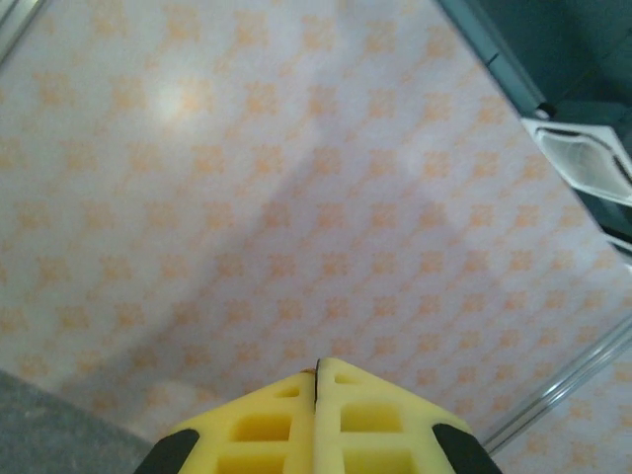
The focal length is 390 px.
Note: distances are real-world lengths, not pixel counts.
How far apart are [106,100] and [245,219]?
0.872 feet

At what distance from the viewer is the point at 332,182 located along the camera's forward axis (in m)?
0.65

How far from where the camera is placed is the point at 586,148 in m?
2.59

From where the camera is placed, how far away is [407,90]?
60.9 cm

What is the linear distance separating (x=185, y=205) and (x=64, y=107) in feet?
0.70

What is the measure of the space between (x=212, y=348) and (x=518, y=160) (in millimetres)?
654

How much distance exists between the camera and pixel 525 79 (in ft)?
9.51

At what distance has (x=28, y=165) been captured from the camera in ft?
1.85

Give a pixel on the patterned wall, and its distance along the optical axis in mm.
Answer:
(198,197), 622 mm

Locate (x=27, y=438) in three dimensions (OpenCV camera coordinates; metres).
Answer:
(-0.461, 0.326, 0.625)

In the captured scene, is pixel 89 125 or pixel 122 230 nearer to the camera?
pixel 89 125

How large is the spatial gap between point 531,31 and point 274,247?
10.018 ft

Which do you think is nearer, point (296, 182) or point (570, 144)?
point (296, 182)

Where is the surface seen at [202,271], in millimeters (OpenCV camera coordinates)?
(-187, 57, 671)

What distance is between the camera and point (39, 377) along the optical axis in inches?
27.38

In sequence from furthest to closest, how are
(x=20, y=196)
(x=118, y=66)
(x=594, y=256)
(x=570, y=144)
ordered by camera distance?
(x=570, y=144), (x=594, y=256), (x=20, y=196), (x=118, y=66)

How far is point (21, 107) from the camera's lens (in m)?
0.54

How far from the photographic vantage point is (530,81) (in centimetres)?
291.1
